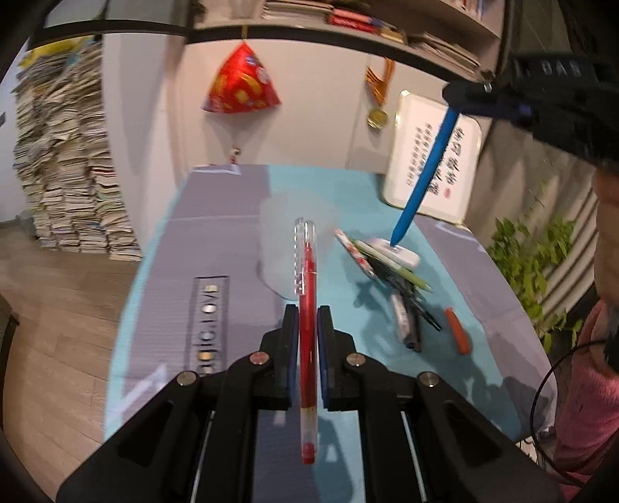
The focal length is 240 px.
Which is further off, pixel 387,141 or pixel 348,322? Reply in plain English.
Pixel 387,141.
how much deeper in the frame is pixel 262,127 than pixel 450,179
Round it. Reply in plain English.
Approximately 21 centimeters.
How much distance separates the camera from pixel 112,317? Round it. Reply in plain English.
It's about 65 centimeters away.
Answer this for the image: pixel 228,446 closer to the camera than pixel 243,179? (Y/N)
Y
